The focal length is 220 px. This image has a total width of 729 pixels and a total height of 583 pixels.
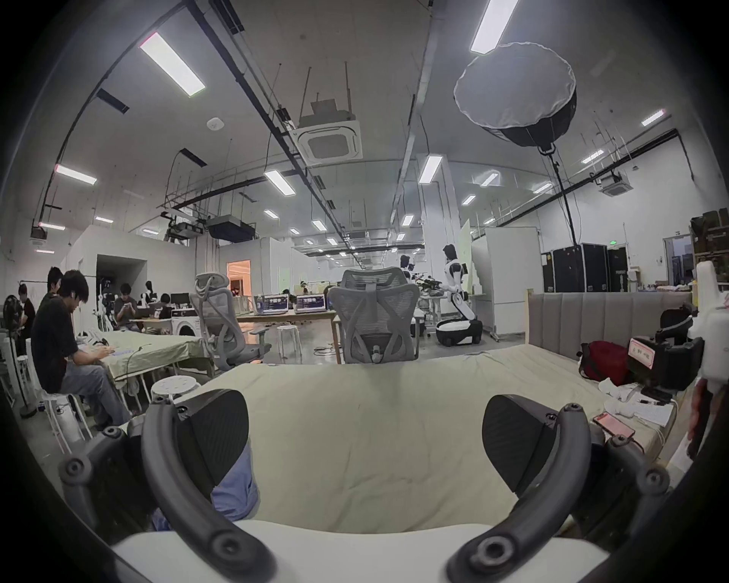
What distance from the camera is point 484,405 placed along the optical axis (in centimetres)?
63.8

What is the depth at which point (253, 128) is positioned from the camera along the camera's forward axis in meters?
3.853

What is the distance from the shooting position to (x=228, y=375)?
1070mm

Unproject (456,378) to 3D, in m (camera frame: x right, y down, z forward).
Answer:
(0.436, 0.412, 0.924)

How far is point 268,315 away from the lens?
2.101 m

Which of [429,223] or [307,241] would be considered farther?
[307,241]

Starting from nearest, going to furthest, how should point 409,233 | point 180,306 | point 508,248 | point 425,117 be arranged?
point 508,248, point 425,117, point 180,306, point 409,233

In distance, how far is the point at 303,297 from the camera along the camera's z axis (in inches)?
91.07

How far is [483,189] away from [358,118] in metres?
5.096

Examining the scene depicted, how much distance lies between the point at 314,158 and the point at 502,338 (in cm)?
432.9

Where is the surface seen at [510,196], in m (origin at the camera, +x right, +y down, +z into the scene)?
(5.610, -3.698, 6.591)

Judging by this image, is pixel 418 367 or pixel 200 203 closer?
pixel 418 367

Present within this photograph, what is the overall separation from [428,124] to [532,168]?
4577 mm

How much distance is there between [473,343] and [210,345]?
330.0 centimetres

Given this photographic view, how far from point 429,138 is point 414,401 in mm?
6455

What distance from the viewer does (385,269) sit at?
1163mm

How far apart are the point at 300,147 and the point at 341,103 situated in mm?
2145

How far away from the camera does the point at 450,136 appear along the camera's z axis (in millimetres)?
4675

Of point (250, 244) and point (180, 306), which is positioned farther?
point (250, 244)

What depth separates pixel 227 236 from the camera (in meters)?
6.240

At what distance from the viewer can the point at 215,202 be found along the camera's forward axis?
622.3 cm

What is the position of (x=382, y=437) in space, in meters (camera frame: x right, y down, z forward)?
(0.054, 0.438, 0.554)

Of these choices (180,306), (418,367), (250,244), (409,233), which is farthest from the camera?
(409,233)
